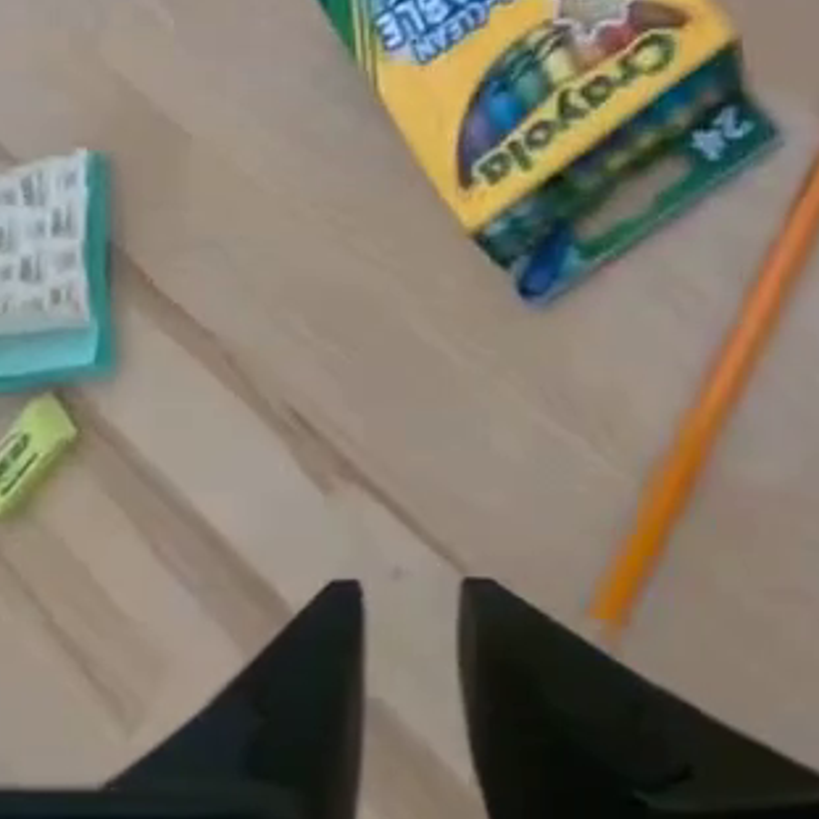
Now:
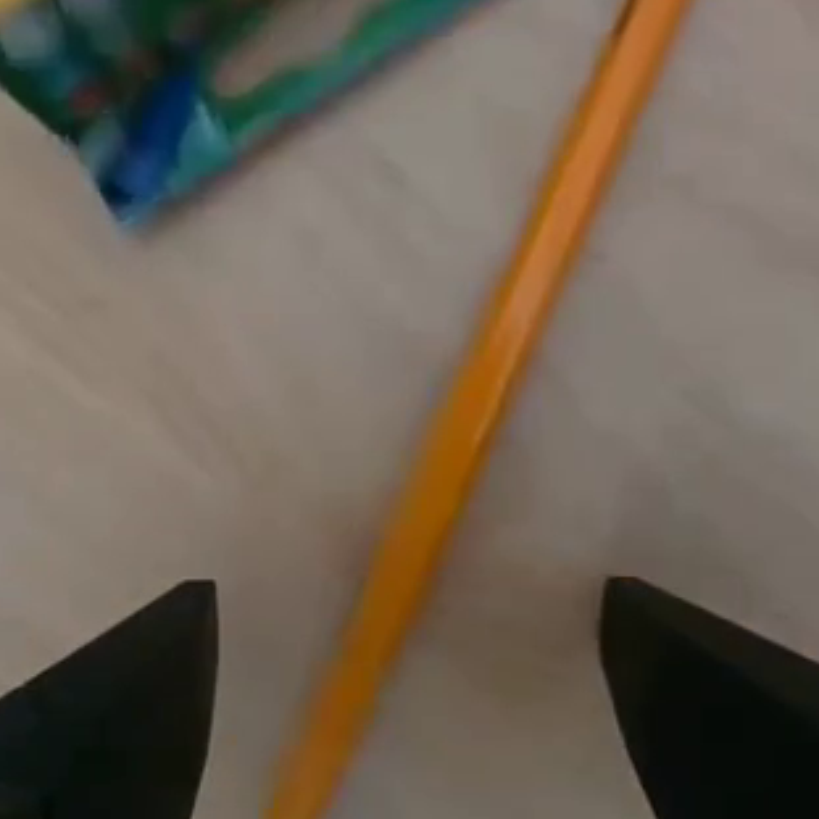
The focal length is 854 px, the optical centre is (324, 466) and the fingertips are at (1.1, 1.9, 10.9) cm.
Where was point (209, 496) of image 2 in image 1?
[574, 448]
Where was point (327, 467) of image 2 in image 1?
[635, 429]
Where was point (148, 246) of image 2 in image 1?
[542, 315]
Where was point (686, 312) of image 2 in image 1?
out of view
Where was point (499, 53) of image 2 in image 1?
[732, 209]
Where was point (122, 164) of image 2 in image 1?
[529, 276]
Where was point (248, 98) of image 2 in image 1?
[599, 240]
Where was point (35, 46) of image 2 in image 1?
[498, 230]
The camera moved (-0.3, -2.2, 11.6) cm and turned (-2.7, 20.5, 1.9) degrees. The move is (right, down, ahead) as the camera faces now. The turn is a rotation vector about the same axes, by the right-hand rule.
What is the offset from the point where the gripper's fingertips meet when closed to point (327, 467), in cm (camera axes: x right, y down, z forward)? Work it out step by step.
Match in image 1: (635, 429)
Lens distortion: small
Corrected for the turn = (635, 429) rotated by (2.7, -20.5, -1.9) degrees = (315, 387)
Disparity in y = 387 - 467 = -80 px
Pixels from centre = 387 - 466 = -79 px
Depth = (focal length * move down - pixels from centre * move ahead) / disparity = (854 * (-2.2) - (-79) * 11.6) / (-80) = (-1878.8 - (-916.4)) / (-80) = -962.4 / (-80) = 12.0 cm
Right of the camera = (x - centre x) * depth / focal length = (327 - 324) * 12.0 / 854 = 0.0 cm
Down from the camera = (y - centre y) * depth / focal length = (467 - 466) * 12.0 / 854 = 0.0 cm
From the fingertips = (right, down, depth) - fingertips = (0.0, 0.0, 12.0) - (1.1, 1.9, 10.9) = (-1.1, -1.9, 1.1) cm
Would the fingertips close on that exact spot? no
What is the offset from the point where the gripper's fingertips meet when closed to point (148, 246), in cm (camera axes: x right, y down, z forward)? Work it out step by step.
Match in image 1: (542, 315)
Lens distortion: small
Corrected for the turn = (542, 315) rotated by (2.7, -20.5, -1.9) degrees = (226, 275)
Disparity in x = 226 - 148 = 78 px
Pixels from centre = 226 - 324 = -98 px
Depth = (focal length * move right - pixels from centre * move ahead) / disparity = (854 * (-0.3) - (-98) * 11.6) / 78 = (-256.2 - (-1136.8)) / 78 = 880.6 / 78 = 11.3 cm
Right of the camera = (x - centre x) * depth / focal length = (148 - 324) * 11.3 / 854 = -2.3 cm
Down from the camera = (y - centre y) * depth / focal length = (246 - 466) * 11.3 / 854 = -2.9 cm
From the fingertips = (right, down, depth) - fingertips = (-2.3, -2.9, 11.3) - (1.1, 1.9, 10.9) = (-3.4, -4.8, 0.4) cm
Would the fingertips close on that exact spot? no
